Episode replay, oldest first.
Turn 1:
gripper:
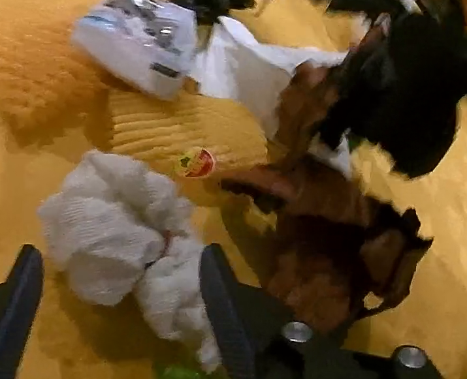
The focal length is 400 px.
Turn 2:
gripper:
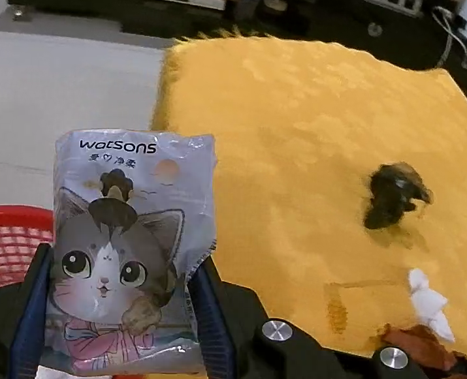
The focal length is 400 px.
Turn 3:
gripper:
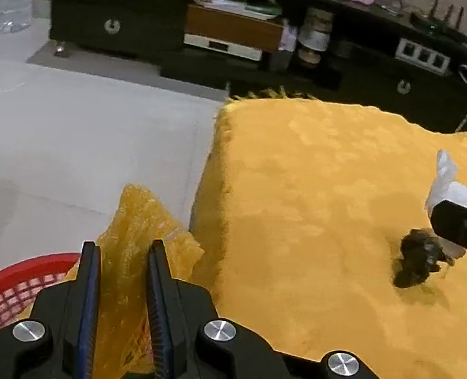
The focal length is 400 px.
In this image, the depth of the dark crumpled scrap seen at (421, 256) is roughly 41 cm.
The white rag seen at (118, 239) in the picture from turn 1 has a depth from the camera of 13 cm.
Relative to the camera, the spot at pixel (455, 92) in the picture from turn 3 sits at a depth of 140 cm.
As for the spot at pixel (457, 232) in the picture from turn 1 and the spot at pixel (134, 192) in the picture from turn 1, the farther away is the spot at pixel (457, 232) in the picture from turn 1.
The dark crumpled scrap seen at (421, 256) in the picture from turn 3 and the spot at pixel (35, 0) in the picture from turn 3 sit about 190 cm from each other.
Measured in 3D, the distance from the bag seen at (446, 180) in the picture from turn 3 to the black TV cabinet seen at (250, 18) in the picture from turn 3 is 128 cm.
